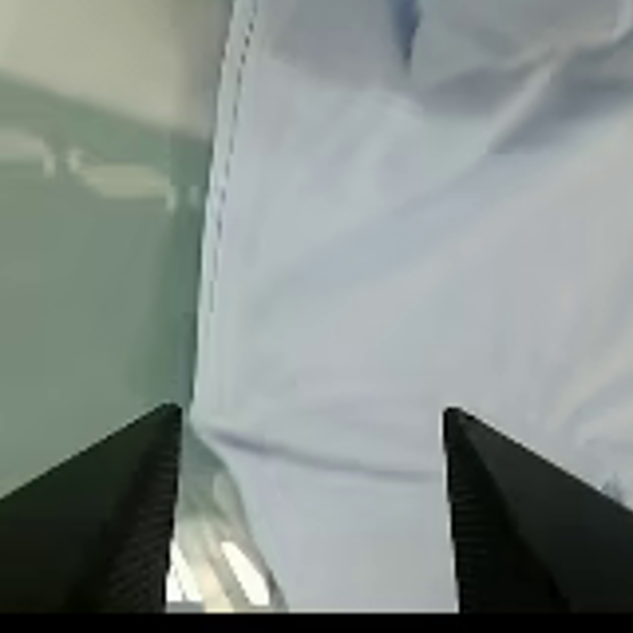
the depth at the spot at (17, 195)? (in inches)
9.3

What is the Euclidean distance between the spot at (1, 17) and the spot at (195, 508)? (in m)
0.155

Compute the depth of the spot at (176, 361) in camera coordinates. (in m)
0.277

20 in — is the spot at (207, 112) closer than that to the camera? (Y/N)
Y

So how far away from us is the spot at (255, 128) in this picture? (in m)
0.265

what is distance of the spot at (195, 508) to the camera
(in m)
0.298

